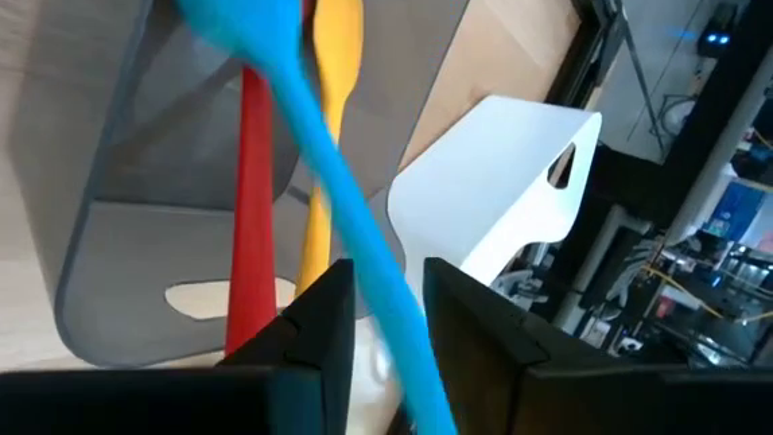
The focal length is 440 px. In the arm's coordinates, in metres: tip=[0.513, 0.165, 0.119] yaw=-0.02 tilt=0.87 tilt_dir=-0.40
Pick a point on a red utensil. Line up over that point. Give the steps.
Red utensil: at (253, 220)
Going straight down, the gripper lands at: (273, 202)
Gap right in the picture ≈ -0.010 m
Gap up in the picture ≈ 0.000 m
Picture right, in the arm's axes = (cos(yaw), sin(yaw)) = (cos(-0.02), sin(-0.02)) = (1.000, -0.020)
Picture up, in the arm's axes = (-sin(yaw), cos(yaw)) = (0.020, 1.000)
Move = gap right × picture right + gap up × picture up = -0.010 × (1.000, -0.020) + 0.000 × (0.020, 1.000) = (-0.010, 0.000) m
Target = tip + move = (0.513, 0.165) + (-0.010, 0.000) = (0.503, 0.165) m
Length of the move = √((-0.010)² + 0.000²) = 0.010 m
Lined up before moving (within 0.02 m)? 0.010 < 0.02, so yes
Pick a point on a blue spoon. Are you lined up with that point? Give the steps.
Blue spoon: at (234, 4)
Going straight down, the gripper lands at: (273, 202)
Gap right in the picture ≈ 0.014 m, after correcting for the viewing angle (in raw pixels, the point is left of the landing spot)
Gap up in the picture ≈ 0.051 m
Picture right, in the arm's axes = (cos(yaw), sin(yaw)) = (cos(-0.02), sin(-0.02)) = (1.000, -0.020)
Picture up, in the arm's axes = (-sin(yaw), cos(yaw)) = (0.020, 1.000)
Move = gap right × picture right + gap up × picture up = 0.014 × (1.000, -0.020) + 0.051 × (0.020, 1.000) = (0.015, 0.051) m
Target = tip + move = (0.513, 0.165) + (0.015, 0.051) = (0.528, 0.216) m
Length of the move = √(0.015² + 0.051²) = 0.053 m
Lined up (within 0.02 m)? 0.053 ≥ 0.02, so no
